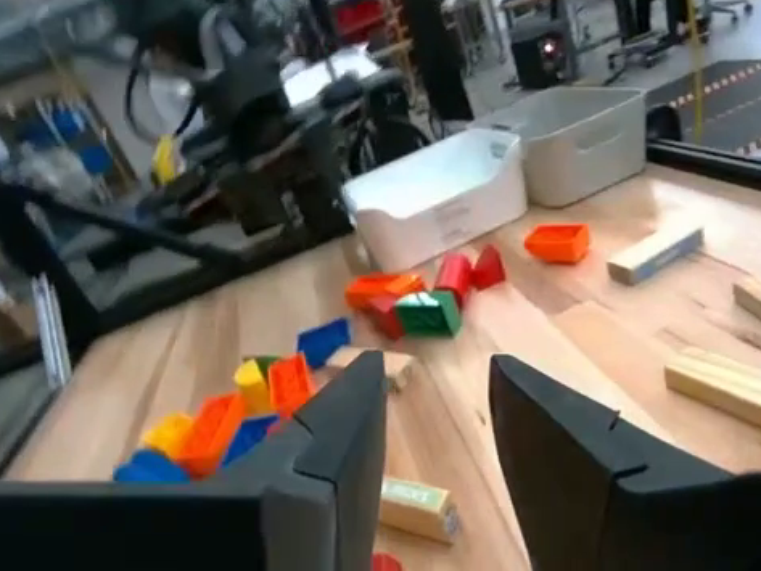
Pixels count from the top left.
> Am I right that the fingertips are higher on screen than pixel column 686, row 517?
yes
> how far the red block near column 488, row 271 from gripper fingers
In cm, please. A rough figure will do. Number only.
37
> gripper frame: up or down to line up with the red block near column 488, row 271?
down
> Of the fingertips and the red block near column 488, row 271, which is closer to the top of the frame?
the red block near column 488, row 271
